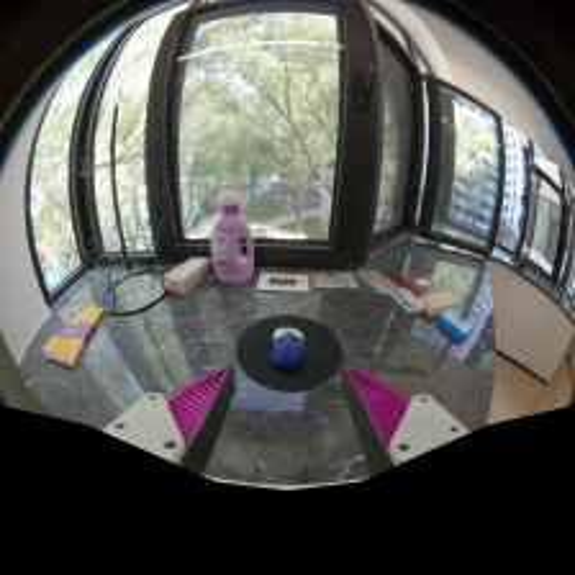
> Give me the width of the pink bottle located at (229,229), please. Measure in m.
Somewhere near 0.112 m.
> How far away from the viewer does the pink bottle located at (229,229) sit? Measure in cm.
I'd say 59.0 cm.
